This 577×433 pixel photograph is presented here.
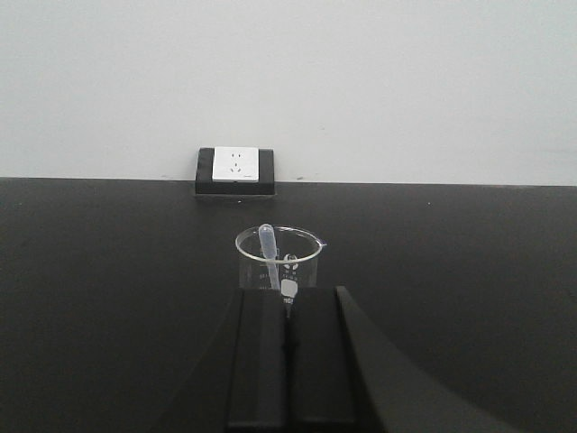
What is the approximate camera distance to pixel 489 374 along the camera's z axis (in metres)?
0.38

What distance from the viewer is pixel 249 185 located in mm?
816

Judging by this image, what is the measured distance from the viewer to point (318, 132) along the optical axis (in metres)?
0.88

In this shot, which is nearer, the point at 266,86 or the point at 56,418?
the point at 56,418

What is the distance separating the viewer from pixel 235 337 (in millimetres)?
95

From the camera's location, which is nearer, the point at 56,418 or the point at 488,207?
the point at 56,418

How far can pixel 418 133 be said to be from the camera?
0.90 meters

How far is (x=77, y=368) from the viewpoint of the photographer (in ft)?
1.22

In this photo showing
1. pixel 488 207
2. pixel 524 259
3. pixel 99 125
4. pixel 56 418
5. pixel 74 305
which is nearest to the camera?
pixel 56 418

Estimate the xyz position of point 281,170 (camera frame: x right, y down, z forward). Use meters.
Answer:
(-0.013, -0.064, 0.905)

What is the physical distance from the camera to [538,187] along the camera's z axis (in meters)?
0.93

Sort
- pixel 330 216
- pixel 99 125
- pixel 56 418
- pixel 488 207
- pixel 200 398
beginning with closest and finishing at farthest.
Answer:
pixel 200 398
pixel 56 418
pixel 330 216
pixel 488 207
pixel 99 125

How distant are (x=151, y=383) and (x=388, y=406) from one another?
0.33m

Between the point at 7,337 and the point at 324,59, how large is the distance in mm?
667

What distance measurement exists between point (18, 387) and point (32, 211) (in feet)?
1.40

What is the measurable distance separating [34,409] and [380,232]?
18.99 inches

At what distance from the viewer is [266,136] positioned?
87.9 cm

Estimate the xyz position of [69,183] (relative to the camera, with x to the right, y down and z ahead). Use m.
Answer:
(-0.412, -0.036, 0.847)

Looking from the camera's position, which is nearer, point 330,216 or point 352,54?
point 330,216

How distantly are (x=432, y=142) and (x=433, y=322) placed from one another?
0.53 metres

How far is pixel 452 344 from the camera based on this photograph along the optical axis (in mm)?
419

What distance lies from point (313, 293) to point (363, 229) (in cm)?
58.1

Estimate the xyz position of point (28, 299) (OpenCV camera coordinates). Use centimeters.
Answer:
(-26.9, 10.1, 46.6)
